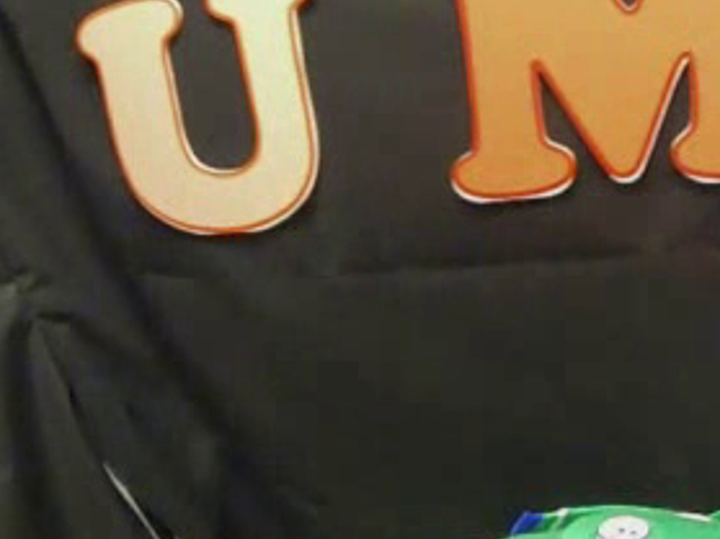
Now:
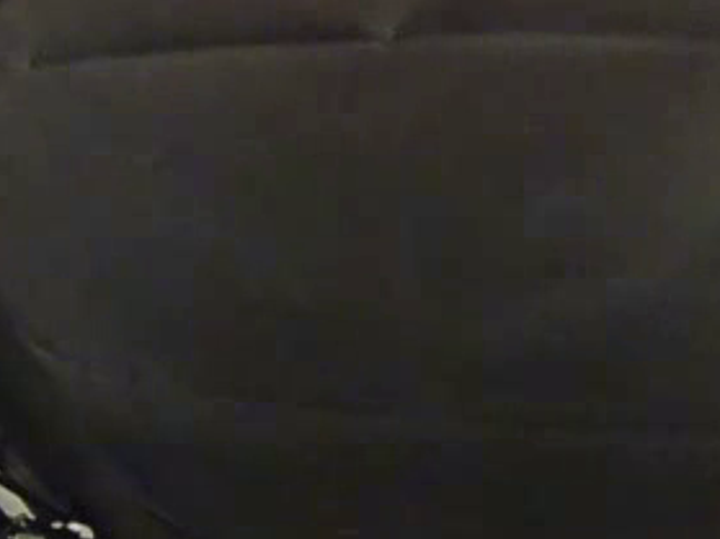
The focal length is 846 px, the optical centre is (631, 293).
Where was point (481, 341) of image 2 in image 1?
out of view
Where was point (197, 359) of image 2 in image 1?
[480, 499]
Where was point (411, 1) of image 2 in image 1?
[672, 225]
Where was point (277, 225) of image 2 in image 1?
[565, 390]
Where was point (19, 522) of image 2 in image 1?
out of view
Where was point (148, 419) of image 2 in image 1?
out of view
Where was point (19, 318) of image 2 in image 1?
[297, 474]
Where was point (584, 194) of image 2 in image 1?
out of view
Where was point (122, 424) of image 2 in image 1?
out of view
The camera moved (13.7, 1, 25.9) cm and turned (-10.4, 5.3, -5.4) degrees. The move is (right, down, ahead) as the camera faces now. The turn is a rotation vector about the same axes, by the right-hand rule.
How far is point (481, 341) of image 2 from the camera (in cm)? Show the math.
Same point in image 1: out of view, so can't triangulate
Estimated depth ≈ 72.8 cm
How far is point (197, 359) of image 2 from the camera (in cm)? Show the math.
Same point in image 1: (480, 499)
Lens distortion: too large to triangulate
Estimated depth ≈ 77.8 cm
